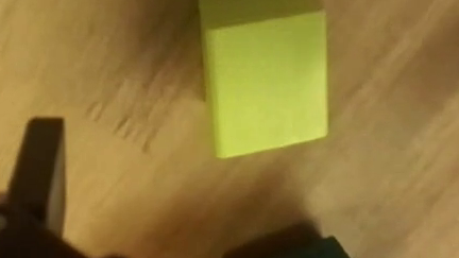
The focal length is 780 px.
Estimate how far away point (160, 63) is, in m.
0.207
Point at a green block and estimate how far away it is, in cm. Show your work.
Position in the image: (261, 15)
Opposite edges: (205, 71), (326, 61)
Apparent span = sqrt((326 - 205)**2 + (71 - 61)**2) = 121 px
Actual span ~ 2.9 cm
Depth = focal length * actual span / apparent span = 780 * 2.9 / 121 = 18.7 cm
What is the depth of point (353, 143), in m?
0.229
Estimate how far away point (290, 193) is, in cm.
23.1
